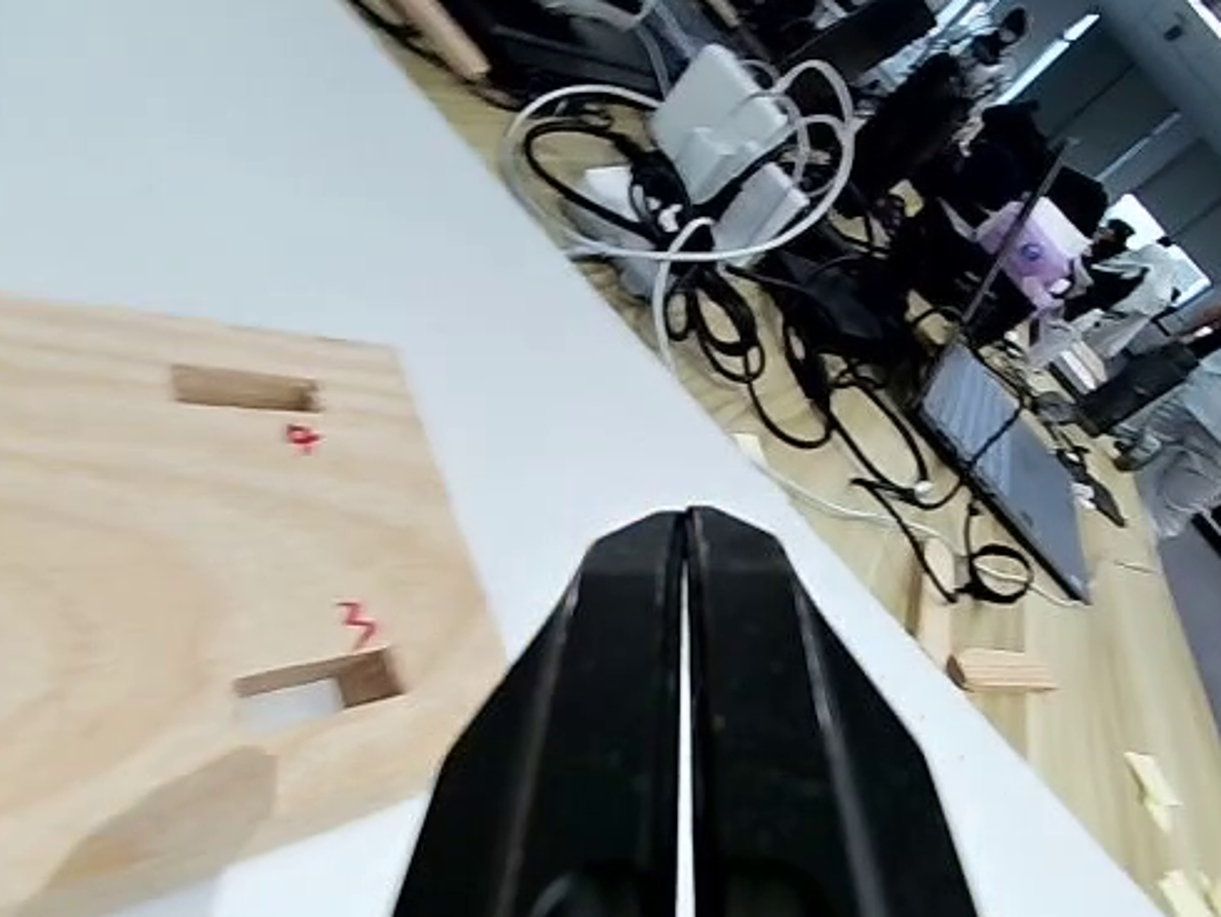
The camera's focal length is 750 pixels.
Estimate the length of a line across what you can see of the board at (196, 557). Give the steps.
True size ≈ 13.9 cm
Opposite edges: (196, 322), (196, 878)
Size in pixels = 878 − 322 = 556 px
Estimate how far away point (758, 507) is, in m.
0.40
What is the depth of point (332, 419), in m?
0.22
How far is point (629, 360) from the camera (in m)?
0.40
